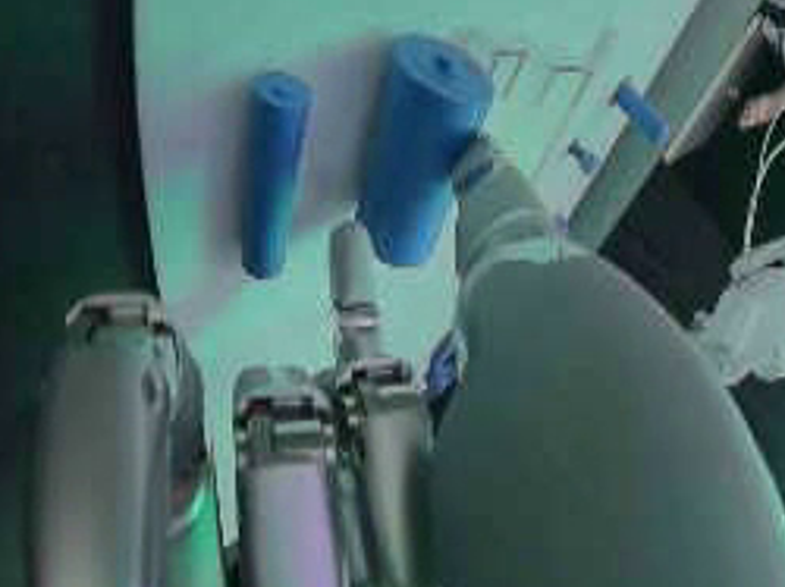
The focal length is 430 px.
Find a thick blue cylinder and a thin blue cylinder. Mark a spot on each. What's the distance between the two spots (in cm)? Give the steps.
Thick blue cylinder: pixel (419, 145), depth: about 12.0 cm
Thin blue cylinder: pixel (274, 174), depth: about 10.1 cm
Offset in the image plane: about 3.7 cm
Depth offset = 12.0 - 10.1 = 1.9 cm
Total distance = sqrt(offset in the image plane^2 + depth offset^2) = sqrt(3.7^2 + 1.9^2) = 4.2 cm
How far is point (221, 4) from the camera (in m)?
0.074
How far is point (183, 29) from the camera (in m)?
0.071
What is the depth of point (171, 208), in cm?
9.6
